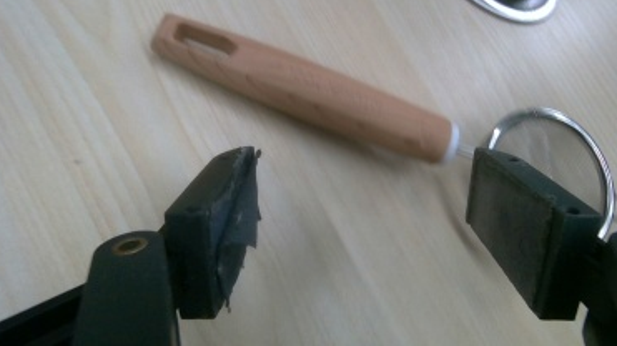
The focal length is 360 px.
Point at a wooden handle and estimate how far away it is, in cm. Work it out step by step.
Position in the image: (278, 79)
Opposite edges: (157, 32), (454, 149)
Size in the image = sqrt((454 - 157)^2 + (149 - 32)^2) = 319 px
Actual size ≈ 12.6 cm
Depth = focal length * actual size / size in the image = 360 * 12.6 / 319 = 14.2 cm
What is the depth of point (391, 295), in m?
0.148
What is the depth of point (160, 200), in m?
0.125
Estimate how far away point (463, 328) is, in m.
0.156
